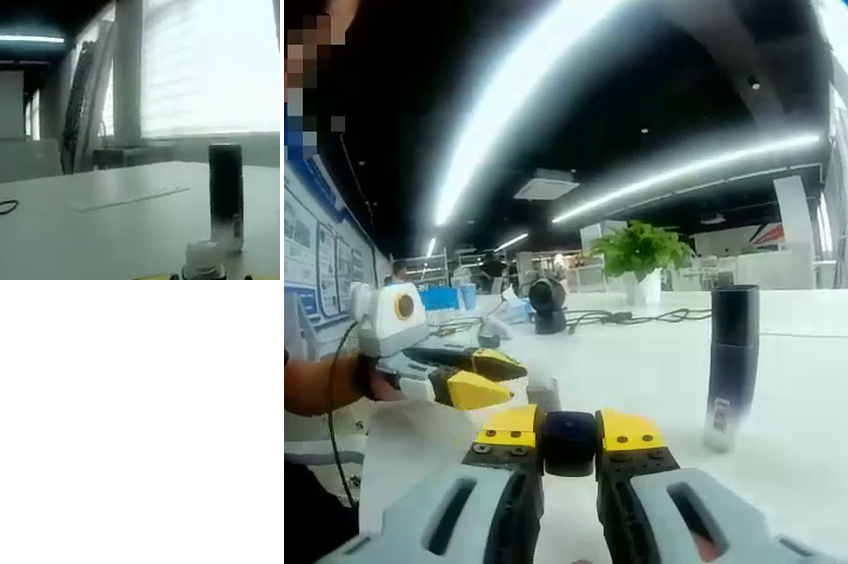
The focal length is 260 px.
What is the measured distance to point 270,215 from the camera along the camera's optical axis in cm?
36.4

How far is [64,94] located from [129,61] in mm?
2164

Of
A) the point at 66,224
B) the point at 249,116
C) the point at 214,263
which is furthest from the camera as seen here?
the point at 249,116

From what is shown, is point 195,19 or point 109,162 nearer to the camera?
point 195,19

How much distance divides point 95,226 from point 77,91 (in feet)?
7.74

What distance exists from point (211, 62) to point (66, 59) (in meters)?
3.46

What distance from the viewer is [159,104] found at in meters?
2.17

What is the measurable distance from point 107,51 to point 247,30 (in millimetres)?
1447

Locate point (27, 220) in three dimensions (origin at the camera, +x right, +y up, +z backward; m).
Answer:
(-0.236, -0.153, -0.471)

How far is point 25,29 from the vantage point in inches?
147.93

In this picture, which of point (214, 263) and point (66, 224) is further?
point (66, 224)

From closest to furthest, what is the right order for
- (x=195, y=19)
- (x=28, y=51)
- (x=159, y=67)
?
(x=195, y=19) < (x=159, y=67) < (x=28, y=51)

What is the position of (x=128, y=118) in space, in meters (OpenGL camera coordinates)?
(-0.120, 0.215, -2.608)

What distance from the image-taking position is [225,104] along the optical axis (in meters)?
1.56

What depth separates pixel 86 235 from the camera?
381mm

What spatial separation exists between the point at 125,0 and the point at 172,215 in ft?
9.42

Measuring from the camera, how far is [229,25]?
59.01 inches

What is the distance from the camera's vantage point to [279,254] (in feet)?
0.78

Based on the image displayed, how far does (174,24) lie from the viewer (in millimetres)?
1974

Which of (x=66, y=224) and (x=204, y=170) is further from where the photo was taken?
(x=204, y=170)

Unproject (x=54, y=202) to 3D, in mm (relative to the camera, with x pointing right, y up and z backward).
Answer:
(-227, -153, -627)

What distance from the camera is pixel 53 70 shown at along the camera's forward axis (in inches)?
198.49

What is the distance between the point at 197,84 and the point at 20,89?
4.51 metres
